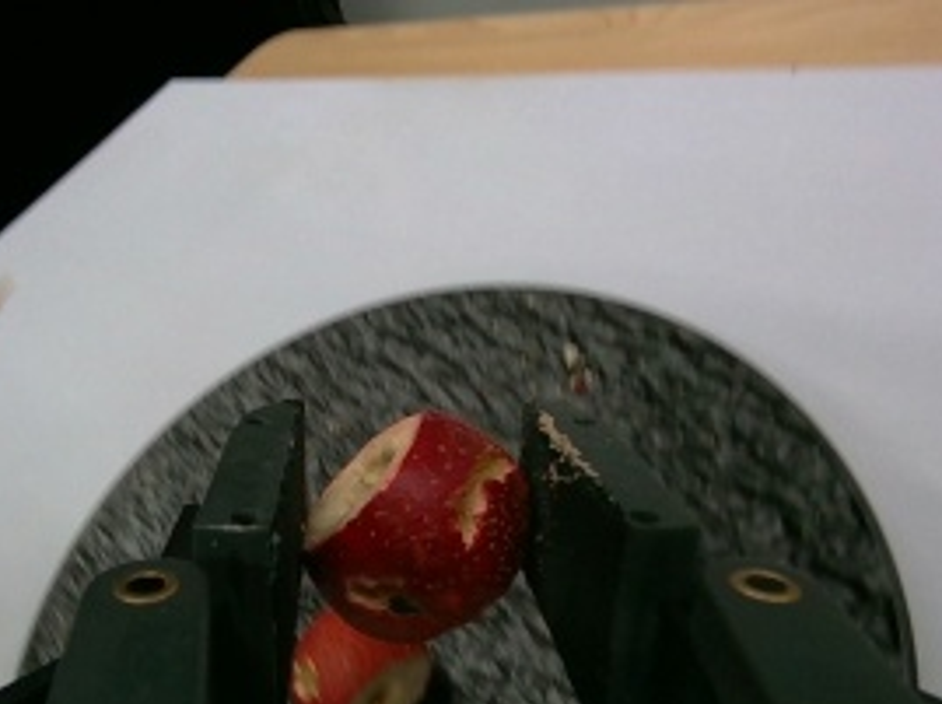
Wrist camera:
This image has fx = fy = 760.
A gripper closing on the fruit located at (418, 516) needs an opening of about 2.8 cm.
The estimated depth of the fruit located at (418, 516) from the camera is 9.0 cm.
